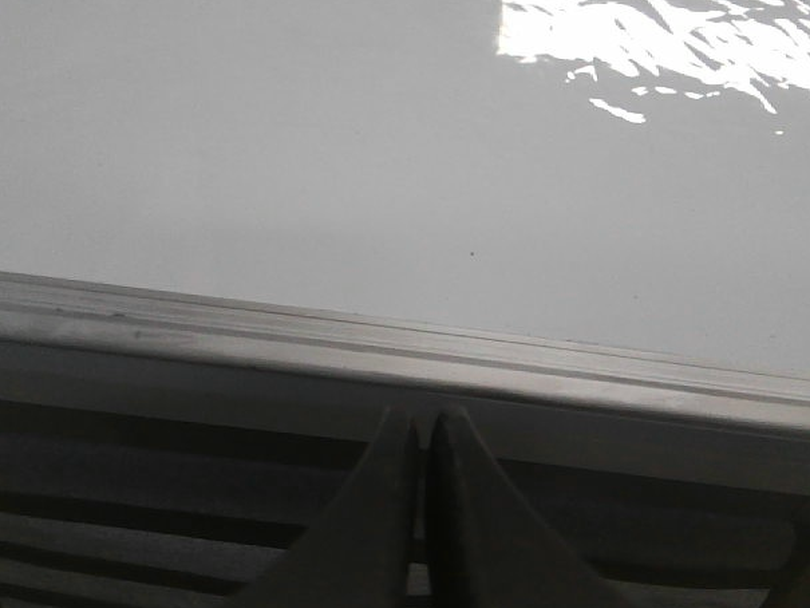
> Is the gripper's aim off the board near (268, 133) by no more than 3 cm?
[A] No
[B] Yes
A
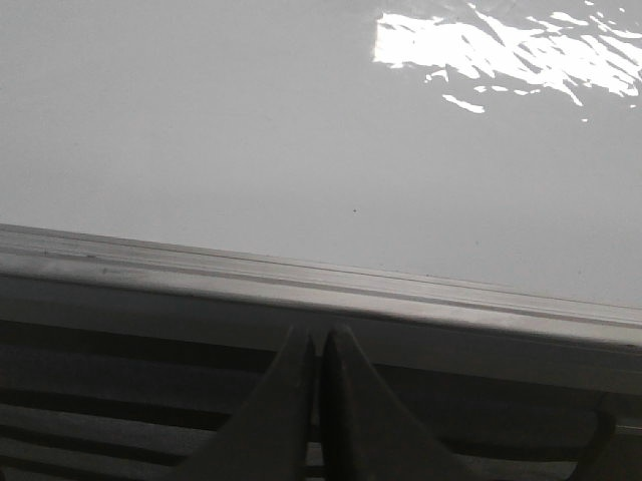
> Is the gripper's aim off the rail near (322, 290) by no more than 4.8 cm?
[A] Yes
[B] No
A
